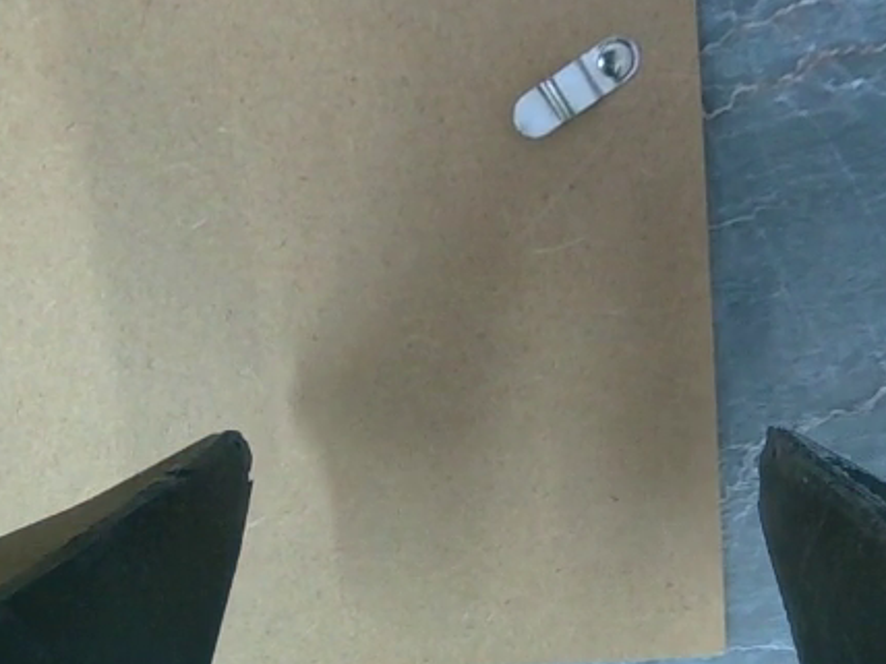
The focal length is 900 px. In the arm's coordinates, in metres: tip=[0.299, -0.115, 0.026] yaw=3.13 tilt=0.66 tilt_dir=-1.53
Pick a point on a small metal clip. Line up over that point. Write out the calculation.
Small metal clip: pixel (605, 65)
Going straight down, the gripper lands at: (505, 417)
Offset right in the picture ≈ 0.017 m
Offset up in the picture ≈ 0.063 m
Picture right, in the arm's axes = (cos(yaw), sin(yaw)) = (cos(3.13), sin(3.13)) = (-1.000, 0.012)
Picture up, in the arm's axes = (-sin(yaw), cos(yaw)) = (-0.012, -1.000)
Move = offset right × picture right + offset up × picture up = 0.017 × (-1.000, 0.012) + 0.063 × (-0.012, -1.000) = (-0.018, -0.063) m
New position = tip + move = (0.299, -0.115) + (-0.018, -0.063) = (0.281, -0.178) m
Distance to move = √((-0.018)² + (-0.063)²) = 0.066 m
Lined up before the move (within 0.02 m)? 0.066 ≥ 0.02, so no
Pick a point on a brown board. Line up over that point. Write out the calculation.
Brown board: pixel (100, 193)
Going straight down, the gripper lands at: (505, 417)
Offset right in the picture ≈ -0.072 m
Offset up in the picture ≈ 0.041 m
Picture right, in the arm's axes = (cos(yaw), sin(yaw)) = (cos(3.13), sin(3.13)) = (-1.000, 0.012)
Picture up, in the arm's axes = (-sin(yaw), cos(yaw)) = (-0.012, -1.000)
Move = offset right × picture right + offset up × picture up = -0.072 × (-1.000, 0.012) + 0.041 × (-0.012, -1.000) = (0.072, -0.042) m
New position = tip + move = (0.299, -0.115) + (0.072, -0.042) = (0.371, -0.157) m
Distance to move = √(0.072² + (-0.042)²) = 0.083 m
Lined up before the move (within 0.02 m)? 0.083 ≥ 0.02, so no
